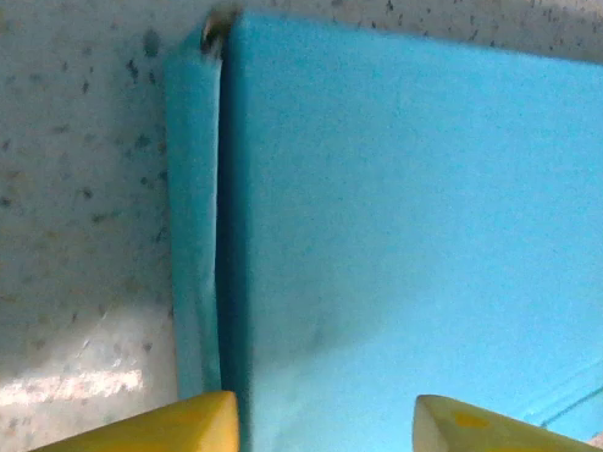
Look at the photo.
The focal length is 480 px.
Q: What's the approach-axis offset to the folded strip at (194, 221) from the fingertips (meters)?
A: Estimated 0.008 m.
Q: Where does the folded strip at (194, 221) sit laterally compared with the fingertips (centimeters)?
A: Should be 2.3 cm to the left.
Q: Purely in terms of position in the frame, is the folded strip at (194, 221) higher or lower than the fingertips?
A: In the frame, the folded strip at (194, 221) appears higher than the fingertips.
